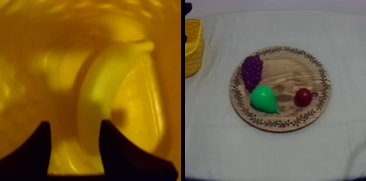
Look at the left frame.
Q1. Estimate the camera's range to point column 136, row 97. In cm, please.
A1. The camera sees point column 136, row 97 at a depth of 21.9 cm.

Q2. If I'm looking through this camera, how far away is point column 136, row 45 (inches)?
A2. The range from the camera to point column 136, row 45 is 8.0 in.

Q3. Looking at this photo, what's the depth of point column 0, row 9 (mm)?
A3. The estimated depth of point column 0, row 9 from the camera is 130 mm.

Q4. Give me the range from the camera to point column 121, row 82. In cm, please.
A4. Seen from the camera, point column 121, row 82 lies at a depth of 20.9 cm.

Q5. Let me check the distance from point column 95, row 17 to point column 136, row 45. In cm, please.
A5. The straight-line distance between point column 95, row 17 and point column 136, row 45 is 5.5 cm.

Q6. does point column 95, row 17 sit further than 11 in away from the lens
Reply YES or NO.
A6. NO.

